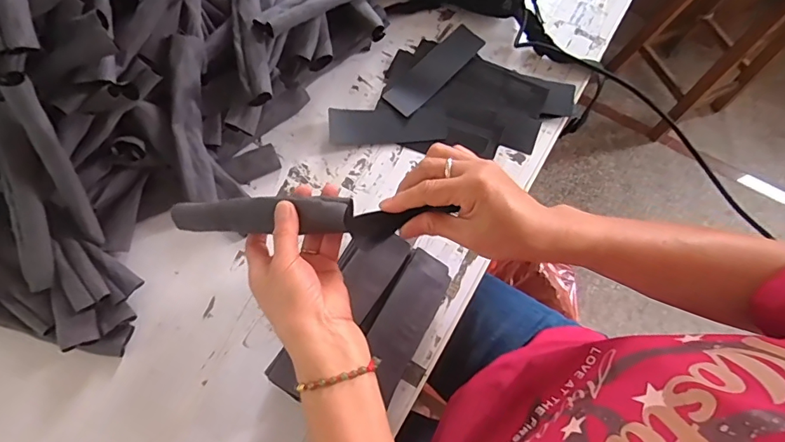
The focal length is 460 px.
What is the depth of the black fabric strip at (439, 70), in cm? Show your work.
Edge pixels: (394, 108), (473, 33)
True size ~ 14.2 cm
Size in the image = sqrt((473 - 394)**2 + (108 - 33)**2) = 109 px
Depth = focal length * true size / size in the image = 460 * 14.2 / 109 = 59.9 cm
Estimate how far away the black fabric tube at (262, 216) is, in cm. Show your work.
Edge pixels: (172, 217), (351, 214)
True size ~ 16.5 cm
Size in the image = sqrt((351 - 172)**2 + (217 - 214)**2) = 179 px
Depth = focal length * true size / size in the image = 460 * 16.5 / 179 = 42.4 cm
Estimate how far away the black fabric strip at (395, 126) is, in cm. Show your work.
Edge pixels: (329, 126), (447, 126)
True size ~ 14.9 cm
Size in the image = 447 - 329 = 118 px
Depth = focal length * true size / size in the image = 460 * 14.9 / 118 = 58.1 cm
